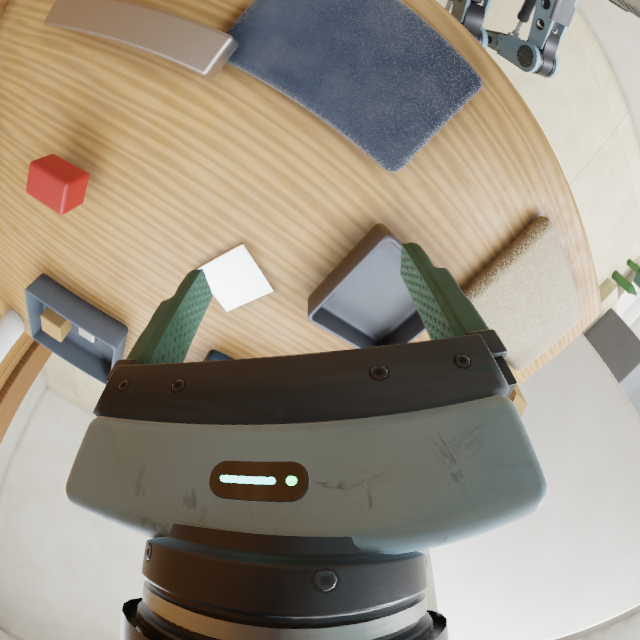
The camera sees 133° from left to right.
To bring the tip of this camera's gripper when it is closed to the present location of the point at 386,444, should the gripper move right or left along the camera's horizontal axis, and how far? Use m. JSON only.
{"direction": "right", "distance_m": 0.023}

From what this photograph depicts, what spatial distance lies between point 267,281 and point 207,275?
0.089 metres

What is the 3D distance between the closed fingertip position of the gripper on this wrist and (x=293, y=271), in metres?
0.241

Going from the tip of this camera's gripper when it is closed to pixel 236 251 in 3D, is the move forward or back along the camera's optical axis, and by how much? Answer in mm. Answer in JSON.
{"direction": "forward", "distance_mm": 203}

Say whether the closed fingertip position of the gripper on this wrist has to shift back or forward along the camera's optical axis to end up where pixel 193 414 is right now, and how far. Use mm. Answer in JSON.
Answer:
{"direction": "back", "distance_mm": 93}

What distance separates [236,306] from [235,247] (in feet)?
0.326

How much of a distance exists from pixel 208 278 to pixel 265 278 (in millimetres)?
85

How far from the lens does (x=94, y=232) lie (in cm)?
31.7

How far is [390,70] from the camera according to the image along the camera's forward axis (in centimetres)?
19.6

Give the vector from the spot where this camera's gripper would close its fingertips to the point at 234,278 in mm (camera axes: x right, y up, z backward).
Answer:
(-112, 31, -230)

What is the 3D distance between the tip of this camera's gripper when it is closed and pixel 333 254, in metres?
0.231

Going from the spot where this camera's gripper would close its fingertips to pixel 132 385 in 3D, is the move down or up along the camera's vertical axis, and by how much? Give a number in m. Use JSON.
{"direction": "down", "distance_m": 0.047}

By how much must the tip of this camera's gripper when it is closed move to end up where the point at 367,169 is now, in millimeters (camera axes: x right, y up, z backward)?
(68, 154, -147)

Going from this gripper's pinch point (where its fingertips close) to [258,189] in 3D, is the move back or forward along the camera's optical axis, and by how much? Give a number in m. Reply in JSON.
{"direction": "forward", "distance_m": 0.159}

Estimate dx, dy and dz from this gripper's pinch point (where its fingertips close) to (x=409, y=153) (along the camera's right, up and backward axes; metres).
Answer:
(0.110, 0.157, -0.108)

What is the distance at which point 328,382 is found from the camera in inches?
2.38

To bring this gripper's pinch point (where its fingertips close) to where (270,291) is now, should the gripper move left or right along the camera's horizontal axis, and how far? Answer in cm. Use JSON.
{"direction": "left", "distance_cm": 6.1}

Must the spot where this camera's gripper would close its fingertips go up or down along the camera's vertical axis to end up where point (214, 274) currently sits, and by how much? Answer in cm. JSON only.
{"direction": "up", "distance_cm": 3.7}

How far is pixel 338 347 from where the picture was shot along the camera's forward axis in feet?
1.589

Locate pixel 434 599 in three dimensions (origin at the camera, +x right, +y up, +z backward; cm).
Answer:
(133.0, -324.7, -181.6)
